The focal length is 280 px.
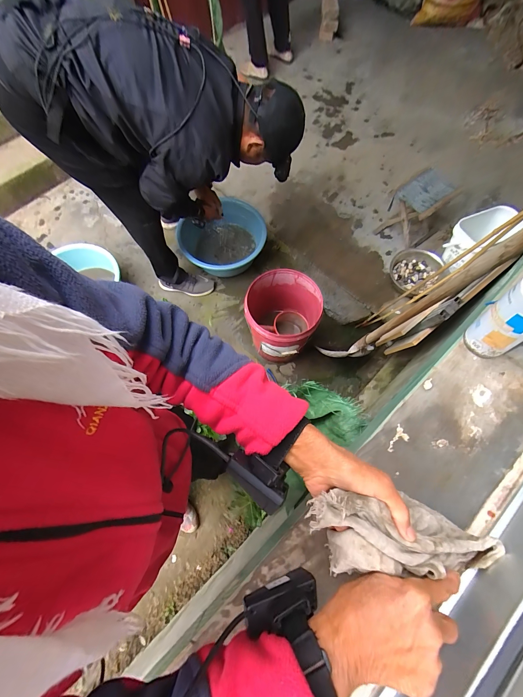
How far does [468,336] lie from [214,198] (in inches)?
43.56

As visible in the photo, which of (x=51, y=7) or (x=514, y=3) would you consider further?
(x=514, y=3)

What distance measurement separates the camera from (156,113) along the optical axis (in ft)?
2.401

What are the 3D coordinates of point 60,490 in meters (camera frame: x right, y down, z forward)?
(-0.133, 0.096, 0.185)

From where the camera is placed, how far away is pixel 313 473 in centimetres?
27.1

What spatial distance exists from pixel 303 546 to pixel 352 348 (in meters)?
0.906

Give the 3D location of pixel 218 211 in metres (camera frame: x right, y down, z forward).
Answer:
(-0.166, -0.541, 1.174)

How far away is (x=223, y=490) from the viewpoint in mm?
1176

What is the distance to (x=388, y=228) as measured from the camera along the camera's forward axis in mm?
1447

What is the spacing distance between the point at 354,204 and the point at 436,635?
1691 millimetres

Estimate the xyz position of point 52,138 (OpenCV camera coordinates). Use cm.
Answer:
(-52.7, -52.8, 77.7)

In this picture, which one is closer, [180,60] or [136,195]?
[180,60]

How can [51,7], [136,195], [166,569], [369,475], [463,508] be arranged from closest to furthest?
[369,475] → [463,508] → [51,7] → [136,195] → [166,569]

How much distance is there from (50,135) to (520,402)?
3.775ft

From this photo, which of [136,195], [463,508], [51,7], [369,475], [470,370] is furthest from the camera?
[136,195]

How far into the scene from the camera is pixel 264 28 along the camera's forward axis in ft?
4.087

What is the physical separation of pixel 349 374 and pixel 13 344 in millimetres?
1299

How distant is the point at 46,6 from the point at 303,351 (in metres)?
1.206

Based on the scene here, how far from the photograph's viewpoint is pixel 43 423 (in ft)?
0.609

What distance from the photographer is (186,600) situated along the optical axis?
3.317ft

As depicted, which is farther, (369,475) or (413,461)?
(413,461)

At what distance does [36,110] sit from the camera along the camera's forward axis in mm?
725

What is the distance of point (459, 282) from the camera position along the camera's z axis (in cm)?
59.9
